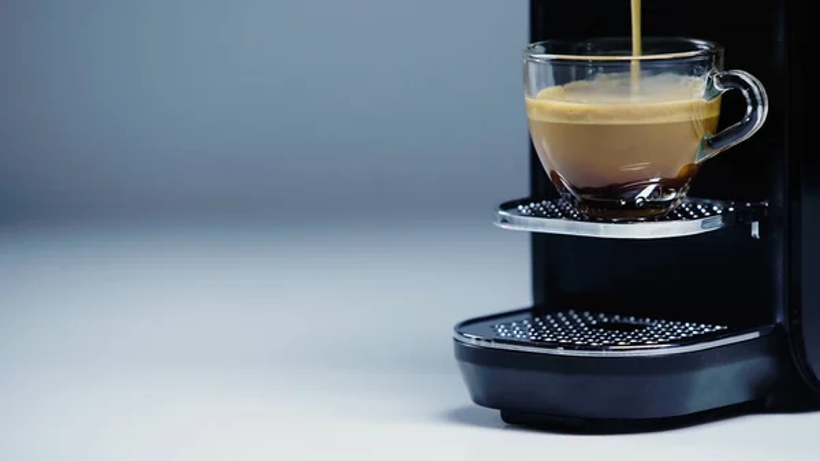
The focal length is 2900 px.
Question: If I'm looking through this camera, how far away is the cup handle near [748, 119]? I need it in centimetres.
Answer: roughly 96.5 cm

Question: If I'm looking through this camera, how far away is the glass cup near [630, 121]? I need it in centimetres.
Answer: roughly 95.9 cm

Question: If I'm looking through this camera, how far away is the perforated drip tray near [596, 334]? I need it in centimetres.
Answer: roughly 99.2 cm

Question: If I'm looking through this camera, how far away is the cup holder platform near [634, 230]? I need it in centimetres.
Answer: roughly 95.4 cm

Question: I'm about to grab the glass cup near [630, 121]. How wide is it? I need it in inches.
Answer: roughly 3.1 in

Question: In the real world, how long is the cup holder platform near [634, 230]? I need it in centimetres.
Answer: roughly 9.1 cm

